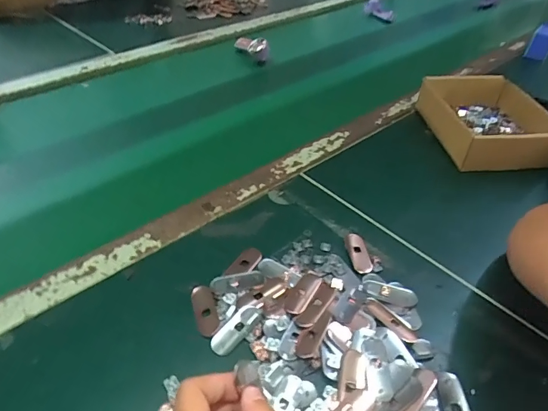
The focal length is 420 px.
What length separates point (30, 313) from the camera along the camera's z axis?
361 millimetres

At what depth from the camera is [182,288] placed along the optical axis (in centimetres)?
38.5

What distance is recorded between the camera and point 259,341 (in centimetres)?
34.1

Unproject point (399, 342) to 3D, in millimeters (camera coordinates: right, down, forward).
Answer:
(102, 111, 342)

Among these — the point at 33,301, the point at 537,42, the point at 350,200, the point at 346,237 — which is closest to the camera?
the point at 33,301

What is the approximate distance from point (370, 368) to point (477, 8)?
1.17 m

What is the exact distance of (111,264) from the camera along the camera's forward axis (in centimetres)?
40.2

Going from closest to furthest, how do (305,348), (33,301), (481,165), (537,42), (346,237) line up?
1. (305,348)
2. (33,301)
3. (346,237)
4. (481,165)
5. (537,42)

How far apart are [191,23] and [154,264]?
28.08 inches

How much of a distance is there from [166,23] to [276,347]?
815mm

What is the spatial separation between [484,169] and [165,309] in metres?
0.43

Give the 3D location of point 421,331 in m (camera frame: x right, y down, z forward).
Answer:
(0.126, 0.108, 0.357)

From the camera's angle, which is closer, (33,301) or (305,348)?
(305,348)

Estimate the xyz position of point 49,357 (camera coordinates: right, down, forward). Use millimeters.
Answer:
(-177, 120, 331)

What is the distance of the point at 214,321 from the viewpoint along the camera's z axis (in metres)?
0.35

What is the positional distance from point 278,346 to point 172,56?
2.062ft

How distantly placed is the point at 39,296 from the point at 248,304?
0.615ft

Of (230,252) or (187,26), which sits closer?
(230,252)

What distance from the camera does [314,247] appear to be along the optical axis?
42.5 cm

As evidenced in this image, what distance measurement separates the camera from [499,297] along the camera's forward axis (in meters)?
0.39

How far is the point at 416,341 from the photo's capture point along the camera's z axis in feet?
1.14

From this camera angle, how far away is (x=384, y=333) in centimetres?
34.5

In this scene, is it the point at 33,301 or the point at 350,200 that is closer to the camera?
the point at 33,301
